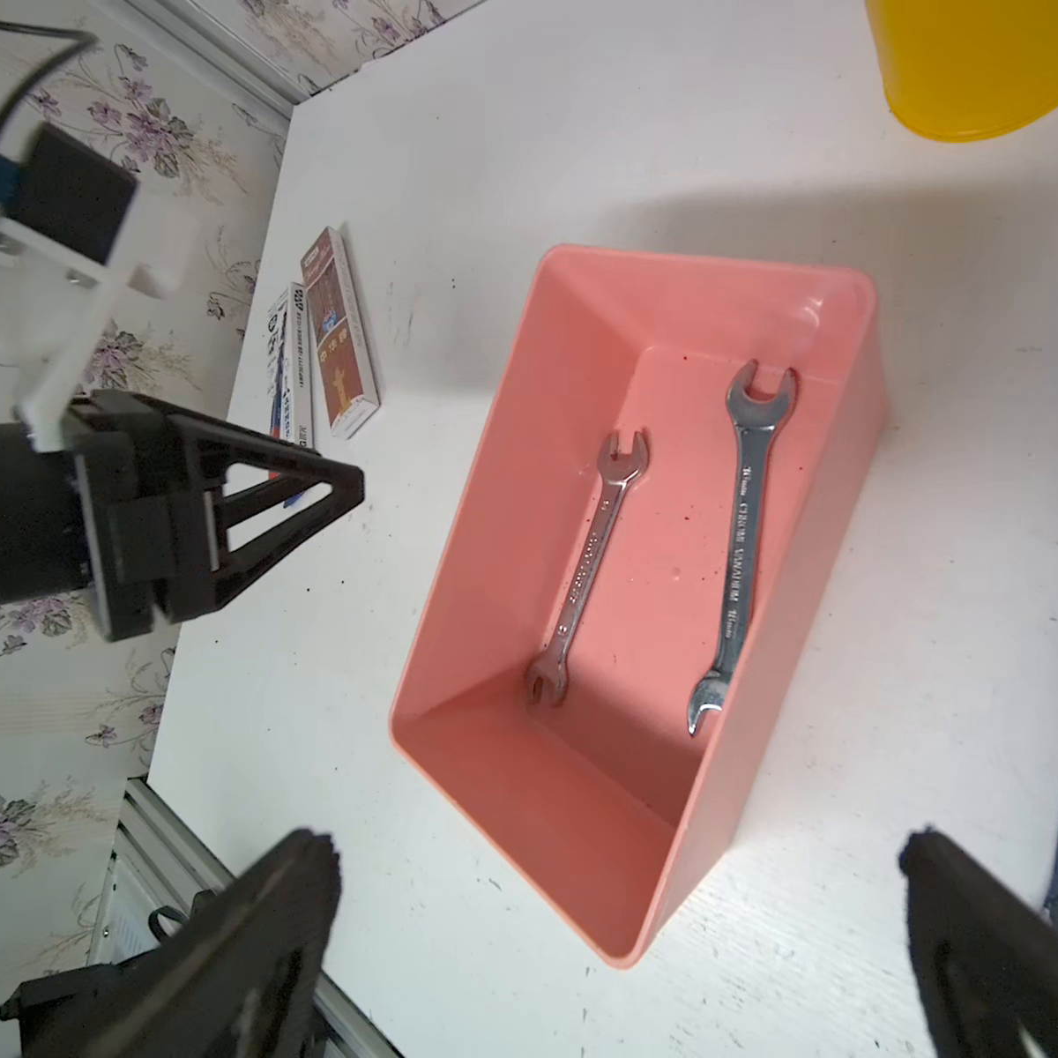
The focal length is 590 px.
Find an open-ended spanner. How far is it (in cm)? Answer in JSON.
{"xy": [759, 416], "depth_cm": 28.7}
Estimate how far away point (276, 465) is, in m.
0.25
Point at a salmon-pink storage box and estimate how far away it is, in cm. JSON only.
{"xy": [607, 799], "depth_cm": 29.2}
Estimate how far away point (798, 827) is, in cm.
25.5
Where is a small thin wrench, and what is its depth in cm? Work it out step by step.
Location: (618, 468)
Edges: (541, 703), (624, 455)
Size in the image = sqrt((624 - 541)^2 + (703 - 455)^2) = 262 px
Actual size ≈ 13.8 cm
Depth = focal length * actual size / size in the image = 590 * 13.8 / 262 = 31.1 cm
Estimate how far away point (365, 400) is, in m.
0.47
